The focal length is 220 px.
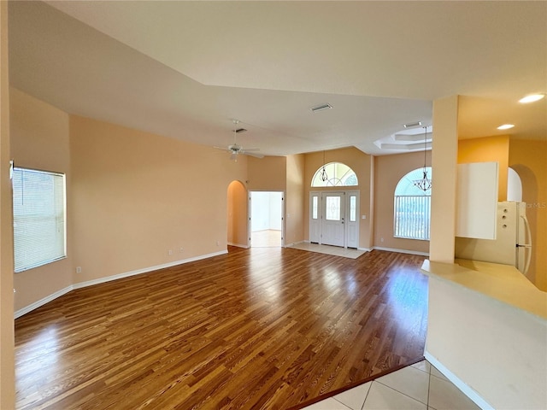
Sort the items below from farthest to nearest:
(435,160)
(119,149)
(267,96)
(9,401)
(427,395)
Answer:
(119,149), (267,96), (435,160), (427,395), (9,401)

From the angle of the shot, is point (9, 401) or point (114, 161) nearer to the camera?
point (9, 401)

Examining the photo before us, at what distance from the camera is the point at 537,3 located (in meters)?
1.16

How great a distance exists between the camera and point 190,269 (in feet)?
17.5

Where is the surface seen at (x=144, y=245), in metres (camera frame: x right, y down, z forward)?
(-2.99, 0.94, 5.05)

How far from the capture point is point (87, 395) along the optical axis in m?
1.88

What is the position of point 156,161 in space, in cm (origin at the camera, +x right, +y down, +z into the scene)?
(-280, -104, 521)

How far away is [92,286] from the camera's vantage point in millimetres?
4199

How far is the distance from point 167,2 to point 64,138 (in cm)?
403

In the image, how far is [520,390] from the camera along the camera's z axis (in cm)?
154

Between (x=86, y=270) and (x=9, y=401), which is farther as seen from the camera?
(x=86, y=270)

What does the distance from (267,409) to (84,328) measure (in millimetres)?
2674

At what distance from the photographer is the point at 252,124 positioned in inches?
164

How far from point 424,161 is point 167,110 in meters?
7.09

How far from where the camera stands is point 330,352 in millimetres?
2447

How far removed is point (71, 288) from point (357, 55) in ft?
18.5

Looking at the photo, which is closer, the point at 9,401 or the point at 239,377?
the point at 9,401

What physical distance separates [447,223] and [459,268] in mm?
470

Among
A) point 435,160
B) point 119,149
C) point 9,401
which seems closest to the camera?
point 9,401

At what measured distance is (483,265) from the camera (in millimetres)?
2740

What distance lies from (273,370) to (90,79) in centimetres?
395

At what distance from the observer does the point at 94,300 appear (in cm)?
364

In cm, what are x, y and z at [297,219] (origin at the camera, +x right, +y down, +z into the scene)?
(96, 59, 852)
